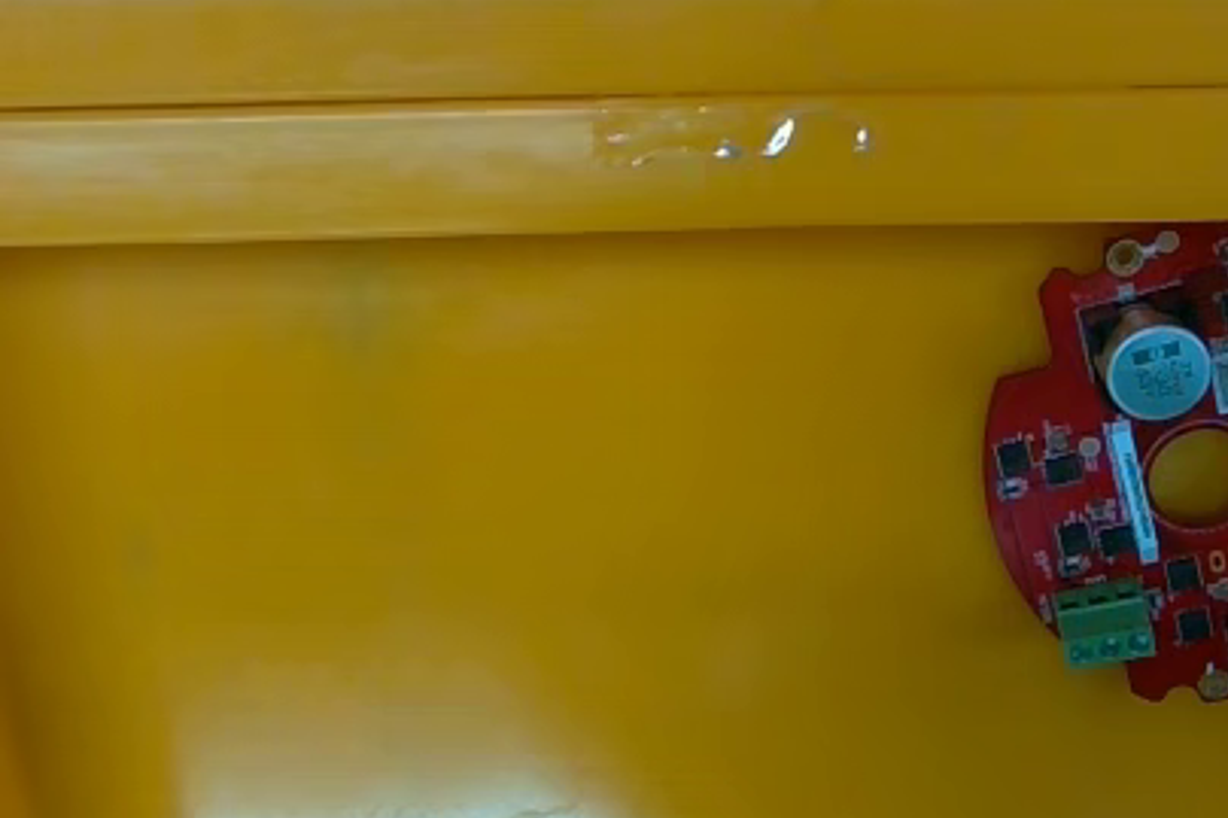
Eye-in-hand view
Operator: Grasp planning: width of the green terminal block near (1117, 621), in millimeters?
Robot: approx. 16 millimeters
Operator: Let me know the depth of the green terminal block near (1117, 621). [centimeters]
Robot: approx. 21.2 centimeters
